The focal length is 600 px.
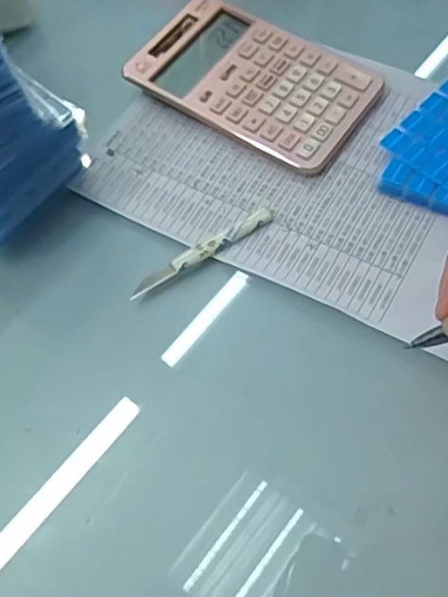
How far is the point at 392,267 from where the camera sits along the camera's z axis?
38.8cm

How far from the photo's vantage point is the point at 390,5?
1.797 ft

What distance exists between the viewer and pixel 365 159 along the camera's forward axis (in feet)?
1.410

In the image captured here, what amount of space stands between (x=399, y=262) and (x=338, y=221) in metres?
0.051

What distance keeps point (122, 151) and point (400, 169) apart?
202mm

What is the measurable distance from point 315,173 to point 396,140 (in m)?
0.062

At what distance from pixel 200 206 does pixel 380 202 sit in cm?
12.5

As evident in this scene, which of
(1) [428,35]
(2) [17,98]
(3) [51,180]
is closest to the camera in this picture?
(2) [17,98]

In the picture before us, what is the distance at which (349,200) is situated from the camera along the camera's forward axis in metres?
0.416

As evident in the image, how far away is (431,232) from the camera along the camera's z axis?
1.306 ft

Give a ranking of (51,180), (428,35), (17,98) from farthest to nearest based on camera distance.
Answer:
(428,35)
(51,180)
(17,98)

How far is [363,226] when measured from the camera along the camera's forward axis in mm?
404

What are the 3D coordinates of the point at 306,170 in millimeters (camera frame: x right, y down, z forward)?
(59, -89, 421)

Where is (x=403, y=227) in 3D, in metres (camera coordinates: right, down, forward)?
(0.123, -0.048, 0.400)

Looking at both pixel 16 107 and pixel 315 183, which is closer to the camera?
pixel 16 107

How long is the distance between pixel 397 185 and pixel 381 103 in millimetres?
82

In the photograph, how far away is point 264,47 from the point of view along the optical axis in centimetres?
47.4

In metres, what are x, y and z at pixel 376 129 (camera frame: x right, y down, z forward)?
(0.114, -0.124, 0.442)

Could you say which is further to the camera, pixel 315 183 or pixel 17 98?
pixel 315 183

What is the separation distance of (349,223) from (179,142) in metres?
0.144

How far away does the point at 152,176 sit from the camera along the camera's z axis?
0.446m

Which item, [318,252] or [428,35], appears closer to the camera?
[318,252]

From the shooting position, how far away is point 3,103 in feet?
1.195
